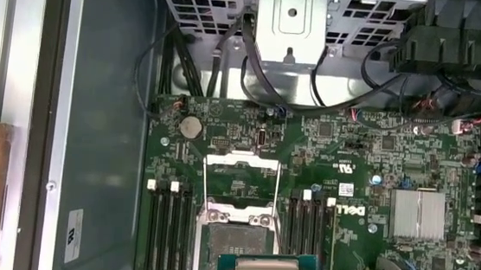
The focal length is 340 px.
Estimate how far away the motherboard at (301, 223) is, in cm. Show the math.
True size ≈ 30.2 cm
Edges: (139, 214), (473, 233)
Size in pixels = √((473 - 139)² + (233 - 214)²) = 335 px
Distance from the camera = focal length × true size / size in pixels = 340 × 30.2 / 335 = 30.7 cm
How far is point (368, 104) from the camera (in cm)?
32.7
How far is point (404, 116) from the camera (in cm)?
30.9
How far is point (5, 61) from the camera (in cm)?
34.8
